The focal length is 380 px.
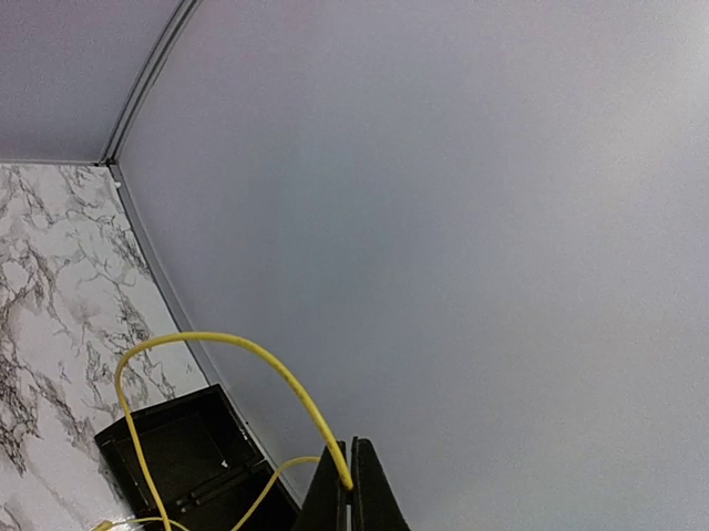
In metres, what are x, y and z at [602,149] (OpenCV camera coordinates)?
(0.239, -0.105, 0.290)

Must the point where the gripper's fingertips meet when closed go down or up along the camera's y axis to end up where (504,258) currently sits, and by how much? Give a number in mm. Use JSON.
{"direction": "up", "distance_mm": 56}

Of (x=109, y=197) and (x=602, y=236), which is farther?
(x=109, y=197)

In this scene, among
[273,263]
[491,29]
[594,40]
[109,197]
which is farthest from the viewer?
[109,197]

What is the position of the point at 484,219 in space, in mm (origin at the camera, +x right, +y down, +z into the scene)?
(137, -43, 359)

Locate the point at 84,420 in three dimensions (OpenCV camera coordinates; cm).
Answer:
(-33.2, 20.1, 38.0)

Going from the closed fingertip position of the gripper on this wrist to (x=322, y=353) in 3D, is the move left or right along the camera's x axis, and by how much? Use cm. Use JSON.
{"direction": "left", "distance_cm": 2.9}

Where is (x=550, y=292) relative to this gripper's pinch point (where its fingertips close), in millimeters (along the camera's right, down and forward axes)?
(194, -23, 236)

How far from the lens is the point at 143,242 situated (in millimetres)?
651

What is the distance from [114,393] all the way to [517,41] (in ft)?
2.12

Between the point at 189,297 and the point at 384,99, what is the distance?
444mm

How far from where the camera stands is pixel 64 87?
0.54 m

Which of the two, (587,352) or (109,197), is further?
(109,197)

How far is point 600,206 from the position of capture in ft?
0.97

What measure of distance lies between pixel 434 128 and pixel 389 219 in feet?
0.36

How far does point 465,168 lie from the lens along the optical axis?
364 mm

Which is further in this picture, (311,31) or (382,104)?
(311,31)

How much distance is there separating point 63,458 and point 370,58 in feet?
1.99

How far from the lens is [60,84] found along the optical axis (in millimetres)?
532

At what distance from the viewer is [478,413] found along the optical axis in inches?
14.68

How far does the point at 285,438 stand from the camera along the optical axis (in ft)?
1.71

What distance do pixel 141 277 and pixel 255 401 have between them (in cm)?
29.0

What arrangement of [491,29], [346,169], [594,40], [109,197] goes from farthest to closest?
[109,197] → [346,169] → [491,29] → [594,40]

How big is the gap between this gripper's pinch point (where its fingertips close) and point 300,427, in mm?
451

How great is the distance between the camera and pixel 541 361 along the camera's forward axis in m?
0.34

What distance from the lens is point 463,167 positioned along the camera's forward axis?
365 millimetres

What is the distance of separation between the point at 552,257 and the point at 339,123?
0.28m
